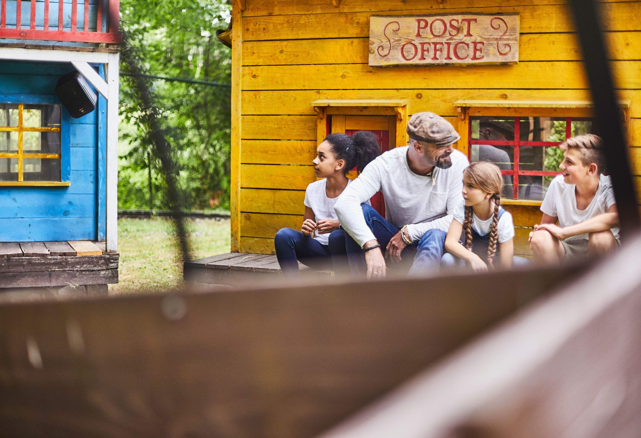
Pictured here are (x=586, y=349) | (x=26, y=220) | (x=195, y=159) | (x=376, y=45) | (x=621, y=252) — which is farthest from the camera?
(x=26, y=220)

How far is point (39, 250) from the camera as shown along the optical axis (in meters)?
5.09

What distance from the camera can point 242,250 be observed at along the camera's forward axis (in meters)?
4.75

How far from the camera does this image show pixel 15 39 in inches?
209

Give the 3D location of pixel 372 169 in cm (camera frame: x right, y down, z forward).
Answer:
(25, -24, 293)

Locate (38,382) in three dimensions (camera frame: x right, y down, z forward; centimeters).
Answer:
(-14, 8, 30)

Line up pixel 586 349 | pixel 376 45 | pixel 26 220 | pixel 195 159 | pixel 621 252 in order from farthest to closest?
pixel 26 220 → pixel 376 45 → pixel 195 159 → pixel 621 252 → pixel 586 349

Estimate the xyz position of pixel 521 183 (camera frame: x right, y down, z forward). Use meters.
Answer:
(1.37, -0.24, 4.12)

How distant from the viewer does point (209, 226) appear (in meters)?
11.5

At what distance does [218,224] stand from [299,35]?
25.6ft

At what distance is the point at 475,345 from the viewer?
28 cm

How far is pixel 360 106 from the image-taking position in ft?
14.2

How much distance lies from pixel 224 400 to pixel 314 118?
14.1 ft

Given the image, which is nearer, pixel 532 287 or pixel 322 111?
pixel 532 287

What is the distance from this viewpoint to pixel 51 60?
5105mm

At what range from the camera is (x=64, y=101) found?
5562mm

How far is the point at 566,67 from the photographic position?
155 inches

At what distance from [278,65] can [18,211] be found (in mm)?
2966

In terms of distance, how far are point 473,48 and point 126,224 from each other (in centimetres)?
902

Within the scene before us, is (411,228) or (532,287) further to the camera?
(411,228)

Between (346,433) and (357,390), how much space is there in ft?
0.24

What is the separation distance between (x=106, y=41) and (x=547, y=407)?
431cm

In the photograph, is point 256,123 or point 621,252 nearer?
point 621,252
